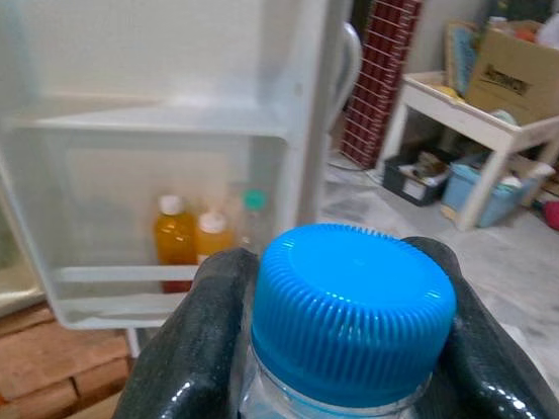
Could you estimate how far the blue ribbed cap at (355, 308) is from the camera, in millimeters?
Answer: approximately 59 mm
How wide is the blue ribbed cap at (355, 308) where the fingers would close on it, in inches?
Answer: approximately 1.2 in
